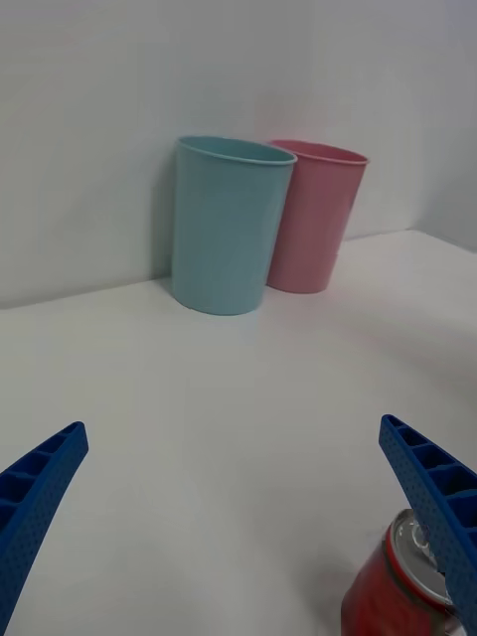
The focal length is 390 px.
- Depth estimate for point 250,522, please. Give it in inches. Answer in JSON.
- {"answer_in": 12.3}
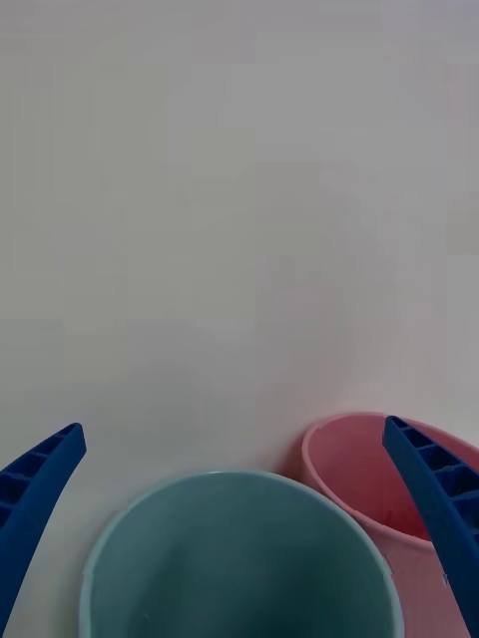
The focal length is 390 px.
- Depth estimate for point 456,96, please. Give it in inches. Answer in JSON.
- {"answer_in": 14.6}
